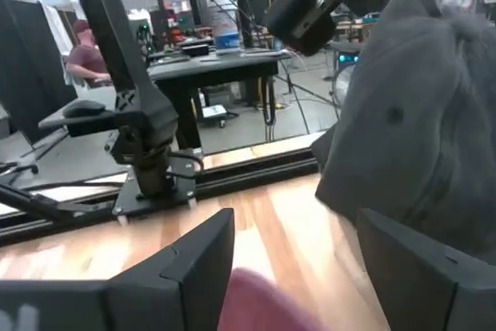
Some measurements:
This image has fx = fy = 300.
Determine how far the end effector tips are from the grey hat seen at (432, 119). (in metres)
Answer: 0.111
